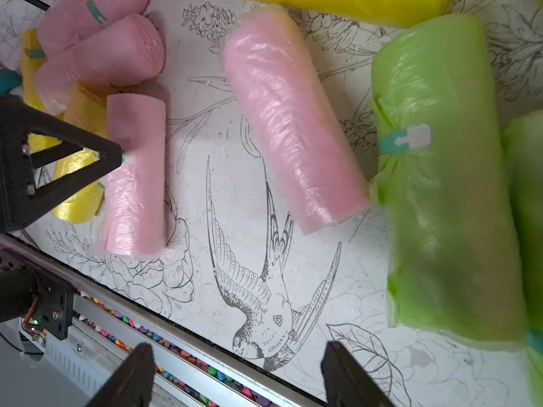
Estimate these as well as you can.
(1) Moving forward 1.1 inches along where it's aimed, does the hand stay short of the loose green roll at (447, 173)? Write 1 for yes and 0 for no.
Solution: 1
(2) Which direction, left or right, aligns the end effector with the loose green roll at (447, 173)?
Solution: Right
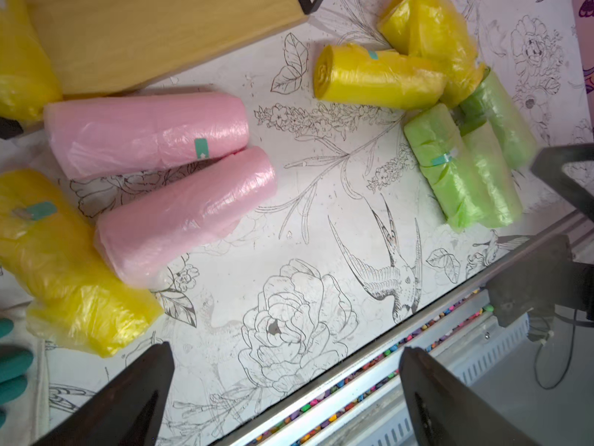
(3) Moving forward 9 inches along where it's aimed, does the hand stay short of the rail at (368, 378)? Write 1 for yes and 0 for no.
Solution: 0
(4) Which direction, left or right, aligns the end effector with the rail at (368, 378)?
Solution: Right
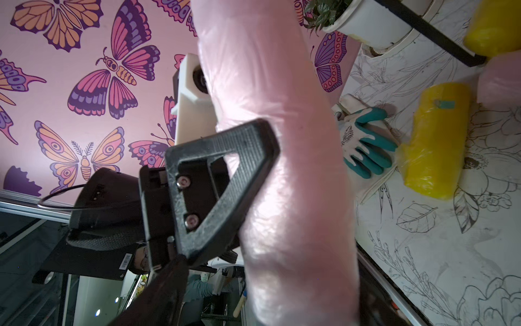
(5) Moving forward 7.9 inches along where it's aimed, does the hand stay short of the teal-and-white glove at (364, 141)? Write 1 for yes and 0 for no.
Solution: 1
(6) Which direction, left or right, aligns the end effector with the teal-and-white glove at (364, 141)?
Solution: Right
